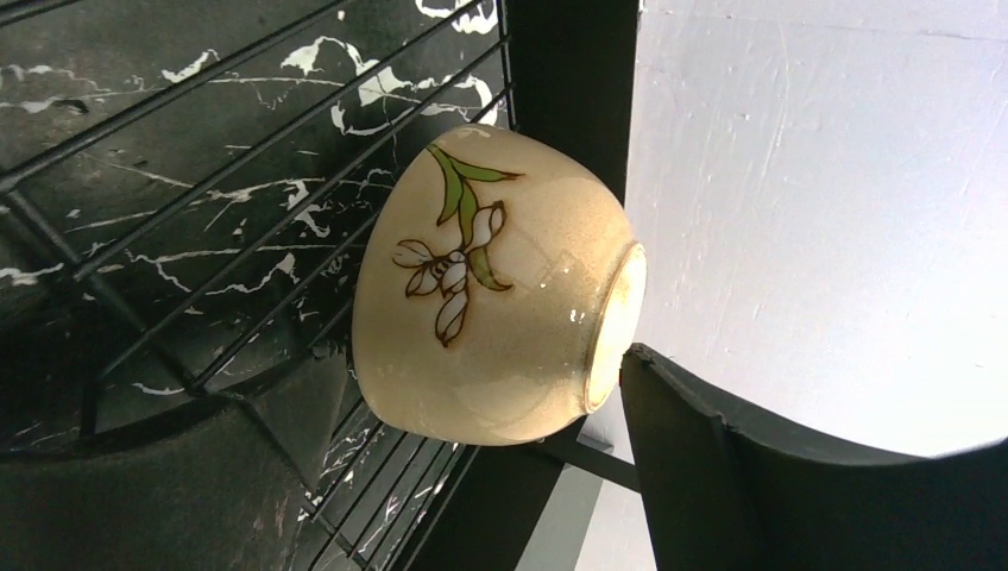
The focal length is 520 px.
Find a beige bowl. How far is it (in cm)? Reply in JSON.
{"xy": [498, 300], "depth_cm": 14.2}
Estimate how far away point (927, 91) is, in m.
0.319
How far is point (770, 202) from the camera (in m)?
0.387
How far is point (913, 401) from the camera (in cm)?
38.9
